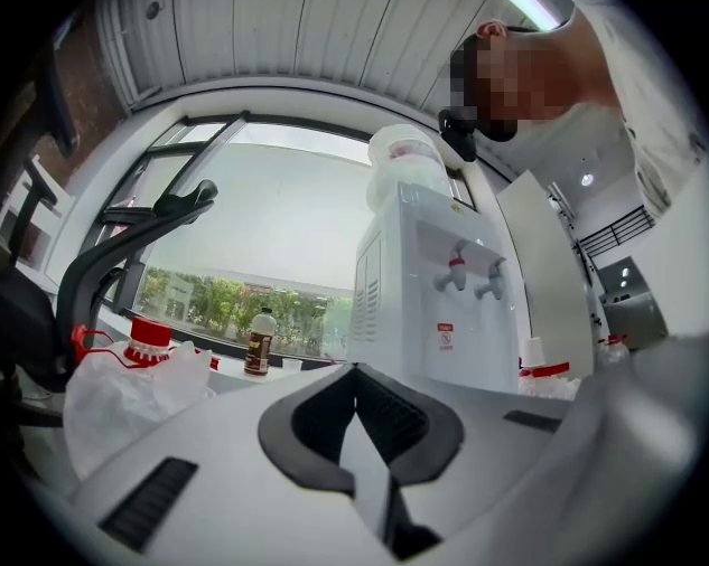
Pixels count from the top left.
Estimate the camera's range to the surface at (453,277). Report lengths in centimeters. 24.1 centimeters
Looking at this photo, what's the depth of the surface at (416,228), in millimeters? 259 millimeters
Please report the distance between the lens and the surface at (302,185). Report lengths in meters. 1.120 meters
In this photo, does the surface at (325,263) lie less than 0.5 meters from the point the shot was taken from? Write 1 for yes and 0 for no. 0
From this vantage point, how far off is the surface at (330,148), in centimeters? 134.2 centimeters
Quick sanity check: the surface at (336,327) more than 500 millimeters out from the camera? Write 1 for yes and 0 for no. 1
